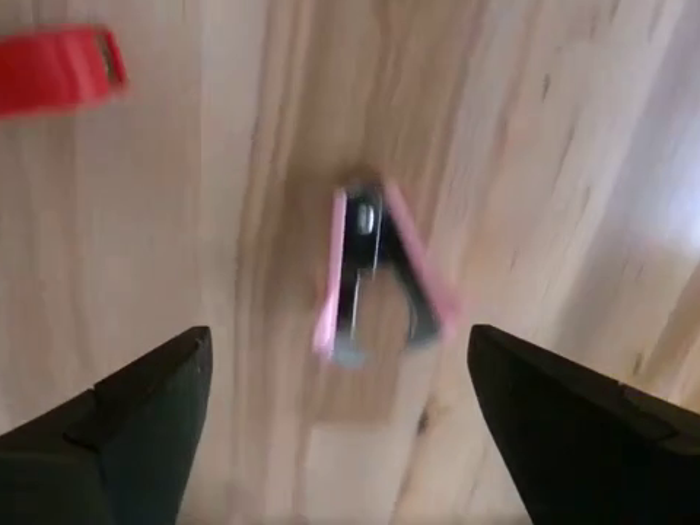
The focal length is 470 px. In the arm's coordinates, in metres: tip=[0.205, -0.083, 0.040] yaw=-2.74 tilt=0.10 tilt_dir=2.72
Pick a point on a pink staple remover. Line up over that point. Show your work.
Pink staple remover: pixel (374, 235)
Spot straight below the gripper: (323, 248)
Gap right in the image ≈ 0.016 m
Gap up in the image ≈ 0.006 m
Image right, in the arm's axes = (cos(yaw), sin(yaw)) = (cos(-2.74), sin(-2.74)) = (-0.920, -0.391)
Image up, in the arm's axes = (-sin(yaw), cos(yaw)) = (0.391, -0.920)
Move = gap right × image right + gap up × image up = 0.016 × (-0.920, -0.391) + 0.006 × (0.391, -0.920) = (-0.012, -0.012) m
Goal = tip + move = (0.205, -0.083) + (-0.012, -0.012) = (0.193, -0.095) m
Length of the move = √((-0.012)² + (-0.012)²) = 0.017 m
Already lined up (within 0.02 m)? 0.017 < 0.02, so yes
